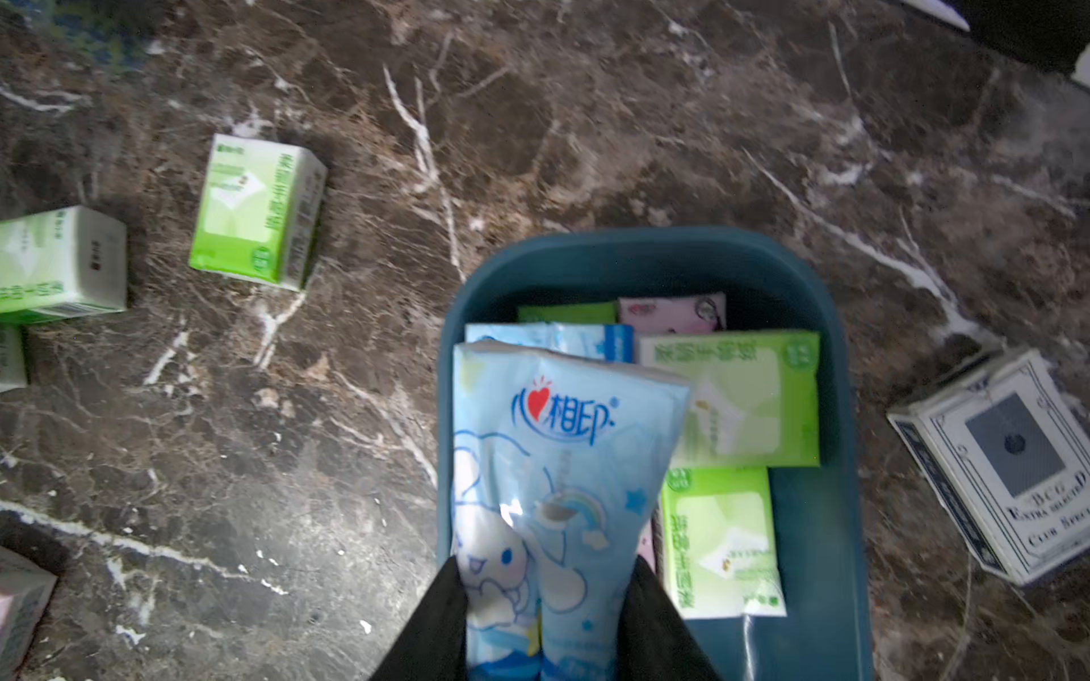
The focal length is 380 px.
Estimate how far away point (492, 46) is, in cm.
23.7
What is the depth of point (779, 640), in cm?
18.6
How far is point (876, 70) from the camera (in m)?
0.223
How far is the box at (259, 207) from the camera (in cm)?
19.3
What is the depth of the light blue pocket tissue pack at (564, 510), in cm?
7.6
